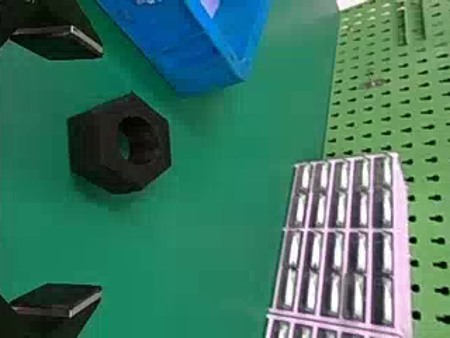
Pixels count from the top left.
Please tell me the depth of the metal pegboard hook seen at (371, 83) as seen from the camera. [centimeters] 93
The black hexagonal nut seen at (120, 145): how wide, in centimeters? 9
